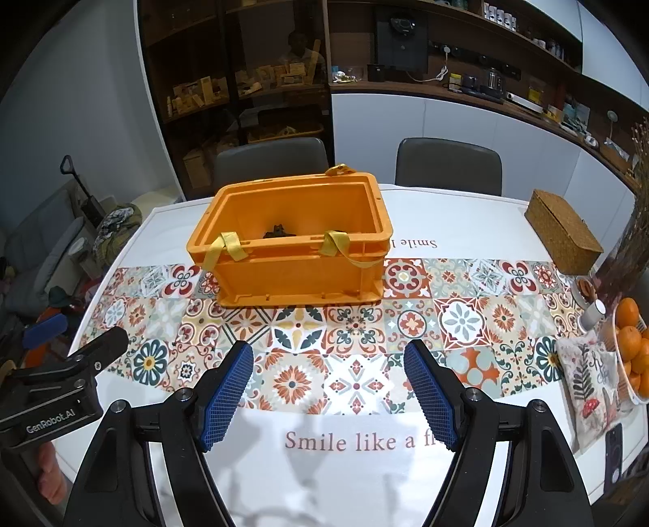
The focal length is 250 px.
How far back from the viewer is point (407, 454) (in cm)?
25.8

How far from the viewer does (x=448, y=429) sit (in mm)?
69

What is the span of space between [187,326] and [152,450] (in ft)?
0.795

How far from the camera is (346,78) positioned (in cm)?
84.3

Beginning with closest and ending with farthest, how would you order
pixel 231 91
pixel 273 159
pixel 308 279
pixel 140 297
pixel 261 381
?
1. pixel 261 381
2. pixel 308 279
3. pixel 140 297
4. pixel 273 159
5. pixel 231 91

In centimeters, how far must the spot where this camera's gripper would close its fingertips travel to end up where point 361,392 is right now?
23.2

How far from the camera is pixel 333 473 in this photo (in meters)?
0.250

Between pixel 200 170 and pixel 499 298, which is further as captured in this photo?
pixel 200 170

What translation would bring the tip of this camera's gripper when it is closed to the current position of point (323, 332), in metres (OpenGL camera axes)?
(-0.009, -0.047, -0.260)

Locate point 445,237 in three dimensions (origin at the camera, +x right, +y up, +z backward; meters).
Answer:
(0.267, 0.096, -0.521)

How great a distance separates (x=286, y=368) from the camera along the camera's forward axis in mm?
352

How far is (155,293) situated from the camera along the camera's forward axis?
462 millimetres

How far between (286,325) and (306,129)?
3.441 feet

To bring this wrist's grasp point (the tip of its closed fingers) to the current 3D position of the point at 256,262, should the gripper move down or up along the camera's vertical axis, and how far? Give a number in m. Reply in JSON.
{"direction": "up", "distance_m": 0.060}

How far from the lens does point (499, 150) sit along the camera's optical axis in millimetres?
899

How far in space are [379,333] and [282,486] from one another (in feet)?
0.890

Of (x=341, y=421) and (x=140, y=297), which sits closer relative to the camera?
(x=341, y=421)

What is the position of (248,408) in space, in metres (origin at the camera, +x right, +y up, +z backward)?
(-0.115, -0.185, -0.311)

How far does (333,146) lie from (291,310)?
2.747ft

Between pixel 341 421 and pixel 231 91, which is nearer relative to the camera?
pixel 341 421

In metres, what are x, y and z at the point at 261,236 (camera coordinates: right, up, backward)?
(-0.144, 0.092, -0.519)

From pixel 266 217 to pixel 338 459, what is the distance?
0.441 meters

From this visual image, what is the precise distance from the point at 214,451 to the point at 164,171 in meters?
1.775

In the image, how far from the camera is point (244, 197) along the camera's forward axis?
1.463 feet

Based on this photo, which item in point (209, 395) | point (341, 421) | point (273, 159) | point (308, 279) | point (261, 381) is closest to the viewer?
point (209, 395)

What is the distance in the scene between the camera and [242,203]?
17.90 inches

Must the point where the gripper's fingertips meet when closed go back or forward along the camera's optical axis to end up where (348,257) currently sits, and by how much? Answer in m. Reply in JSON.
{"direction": "forward", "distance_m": 0.187}
